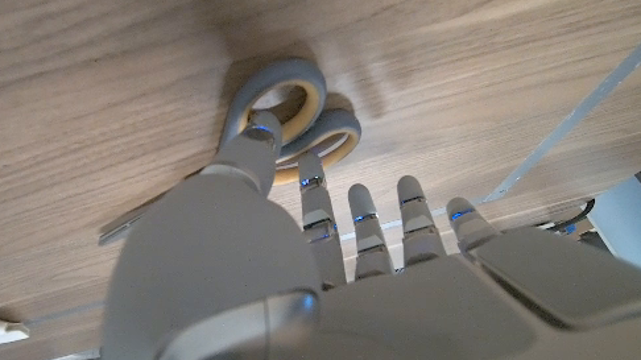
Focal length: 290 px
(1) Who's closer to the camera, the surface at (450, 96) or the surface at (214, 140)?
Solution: surface at (214, 140)
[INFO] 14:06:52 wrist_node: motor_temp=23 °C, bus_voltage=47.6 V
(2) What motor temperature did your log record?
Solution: 23 °C
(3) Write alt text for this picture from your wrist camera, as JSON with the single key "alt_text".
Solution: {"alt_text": "A grey robotic hand reaching over a wood-grain tabletop, with its thumb and index finger at the looped handles of a tool."}
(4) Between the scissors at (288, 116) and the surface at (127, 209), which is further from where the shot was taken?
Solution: surface at (127, 209)
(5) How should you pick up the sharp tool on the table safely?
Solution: Grip the handles, not the blades.
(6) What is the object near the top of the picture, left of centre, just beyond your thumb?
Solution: A pair of scissors
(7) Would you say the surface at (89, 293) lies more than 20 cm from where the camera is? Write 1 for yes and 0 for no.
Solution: 1
